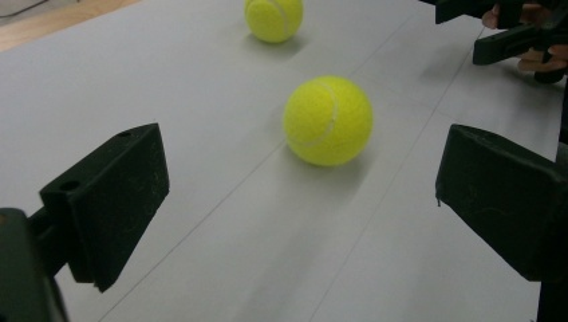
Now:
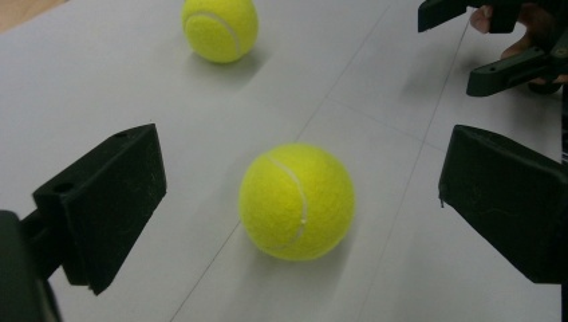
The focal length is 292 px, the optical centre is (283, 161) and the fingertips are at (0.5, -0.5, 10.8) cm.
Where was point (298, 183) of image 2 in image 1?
[331, 92]
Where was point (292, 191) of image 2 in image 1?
[327, 96]
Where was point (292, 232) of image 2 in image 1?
[325, 126]
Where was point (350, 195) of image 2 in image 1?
[370, 109]
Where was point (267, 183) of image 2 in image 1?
[308, 92]
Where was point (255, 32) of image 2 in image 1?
[300, 19]
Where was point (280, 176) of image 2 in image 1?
[319, 87]
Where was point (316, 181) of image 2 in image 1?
[345, 92]
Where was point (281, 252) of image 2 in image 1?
[314, 147]
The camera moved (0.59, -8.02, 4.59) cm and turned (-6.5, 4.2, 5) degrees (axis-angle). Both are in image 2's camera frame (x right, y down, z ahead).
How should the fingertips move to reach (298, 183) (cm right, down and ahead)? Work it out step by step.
Match in image 1: (331, 92)
Lens distortion: small
Corrected for the turn = (331, 92) rotated by (6.5, -4.2, -5) degrees = (303, 54)
Shift in y = 54 − 183 = -129 px
Pixels from centre = 54 − 161 = -107 px
Depth = (focal length × move down − pixels from centre × move ahead) ÷ shift = (292 × (-8.02) − (-107) × 4.59) ÷ (-129) = (-2341.84 − (-491.13)) ÷ (-129) = -1850.71 ÷ (-129) = 14.3 cm
Right of the camera = (x − centre x) × depth ÷ focal length = (298 − 283) × 14.3 ÷ 292 = 0.7 cm
Down from the camera = (y − centre y) × depth ÷ focal length = (183 − 161) × 14.3 ÷ 292 = 1.1 cm
Offset = (right, down, depth) − fingertips = (0.7, 1.1, 14.3) − (0.5, -0.5, 10.8) = (0.2, 1.6, 3.5) cm
If I closed now, would that point be between the fingertips? no
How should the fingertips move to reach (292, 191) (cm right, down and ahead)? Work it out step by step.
Match in image 1: (327, 96)
Lens distortion: small
Corrected for the turn = (327, 96) rotated by (6.5, -4.2, -5) degrees = (299, 58)
Shift in y = 58 − 191 = -133 px
Pixels from centre = 58 − 161 = -103 px
Depth = (focal length × move down − pixels from centre × move ahead) ÷ shift = (292 × (-8.02) − (-103) × 4.59) ÷ (-133) = (-2341.84 − (-472.77)) ÷ (-133) = -1869.07 ÷ (-133) = 14.1 cm
Right of the camera = (x − centre x) × depth ÷ focal length = (292 − 283) × 14.1 ÷ 292 = 0.4 cm
Down from the camera = (y − centre y) × depth ÷ focal length = (191 − 161) × 14.1 ÷ 292 = 1.4 cm
Offset = (right, down, depth) − fingertips = (0.4, 1.4, 14.1) − (0.5, -0.5, 10.8) = (-0.1, 1.9, 3.3) cm
If I closed now, would that point be between the fingertips? no
